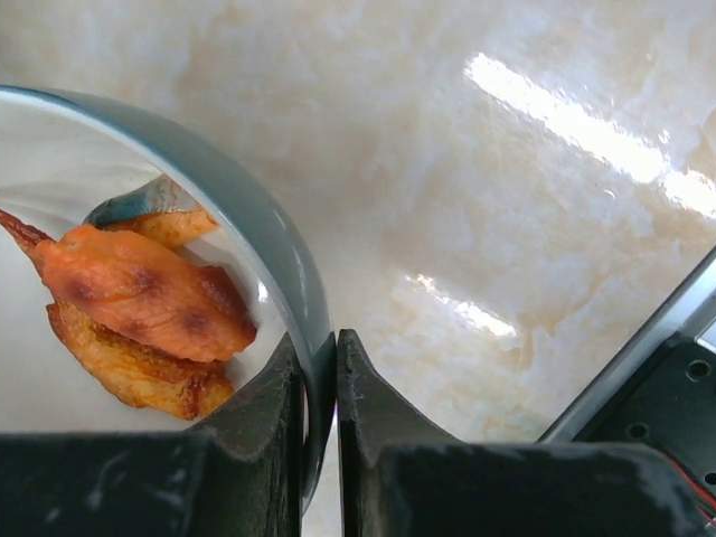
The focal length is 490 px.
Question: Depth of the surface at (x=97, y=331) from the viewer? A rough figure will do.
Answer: around 18 cm

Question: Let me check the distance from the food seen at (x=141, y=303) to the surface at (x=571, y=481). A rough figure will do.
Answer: around 15 cm

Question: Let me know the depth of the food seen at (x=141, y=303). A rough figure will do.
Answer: around 16 cm

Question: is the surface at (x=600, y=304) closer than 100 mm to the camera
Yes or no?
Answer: no

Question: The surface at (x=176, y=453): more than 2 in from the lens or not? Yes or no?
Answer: no

